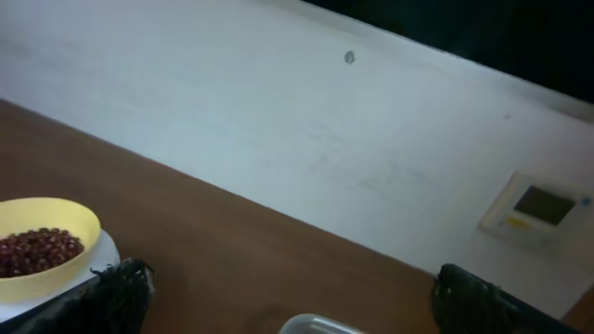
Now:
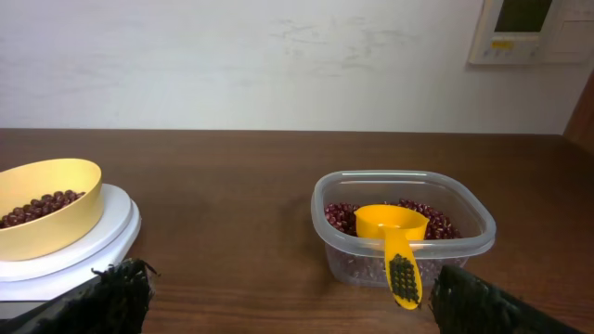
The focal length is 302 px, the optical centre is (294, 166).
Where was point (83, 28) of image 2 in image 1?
[150, 67]
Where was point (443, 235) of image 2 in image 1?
out of view
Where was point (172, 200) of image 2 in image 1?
[154, 264]
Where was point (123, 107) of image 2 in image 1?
[154, 140]
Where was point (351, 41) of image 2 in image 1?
[377, 166]
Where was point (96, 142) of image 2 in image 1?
[117, 164]
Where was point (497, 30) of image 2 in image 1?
[516, 208]
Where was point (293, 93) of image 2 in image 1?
[309, 188]
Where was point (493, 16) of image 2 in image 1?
[516, 196]
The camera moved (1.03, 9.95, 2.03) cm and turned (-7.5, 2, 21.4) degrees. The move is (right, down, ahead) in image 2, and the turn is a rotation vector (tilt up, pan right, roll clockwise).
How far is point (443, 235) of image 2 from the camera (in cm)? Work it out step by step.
Match in image 1: out of view, so can't triangulate
Depth by eye: about 29.7 cm
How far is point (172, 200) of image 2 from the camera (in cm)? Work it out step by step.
Match in image 1: (154, 264)
Lens distortion: small
Corrected for the turn = (154, 264) rotated by (7.5, -2, -21.4) degrees = (185, 268)
Shift in y = 268 - 200 = 68 px
Pixels from centre = 268 - 166 = 102 px
Depth = (focal length * move down - pixels from centre * move ahead) / shift = (302 * 9.95 - 102 * 2.03) / 68 = (3004.9 - 207.06) / 68 = 2797.84 / 68 = 41.1 cm
